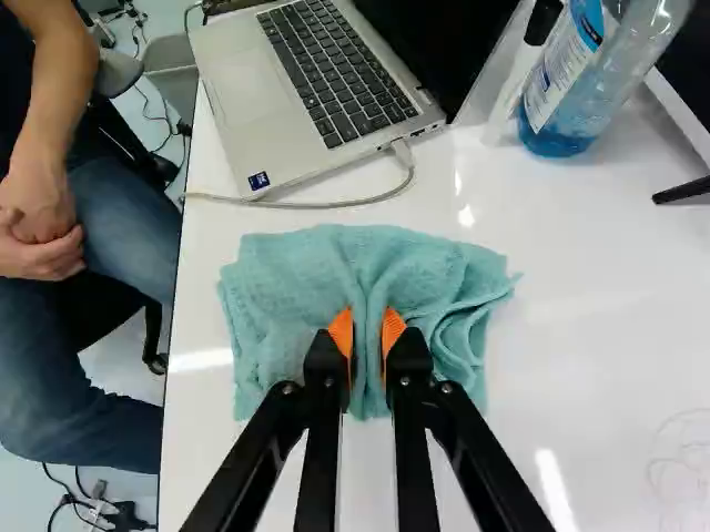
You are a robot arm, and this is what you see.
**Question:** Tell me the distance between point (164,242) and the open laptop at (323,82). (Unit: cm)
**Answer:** 36.2 centimeters.

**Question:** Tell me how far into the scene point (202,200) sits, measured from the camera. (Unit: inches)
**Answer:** 10.0 inches.

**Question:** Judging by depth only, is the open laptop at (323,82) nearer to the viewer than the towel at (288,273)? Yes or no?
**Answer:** No.

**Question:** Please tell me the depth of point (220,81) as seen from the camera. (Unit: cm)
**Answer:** 30.2 centimeters.

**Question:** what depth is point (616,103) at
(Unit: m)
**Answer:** 0.203 meters.

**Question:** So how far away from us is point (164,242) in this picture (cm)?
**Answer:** 44.1 centimeters.

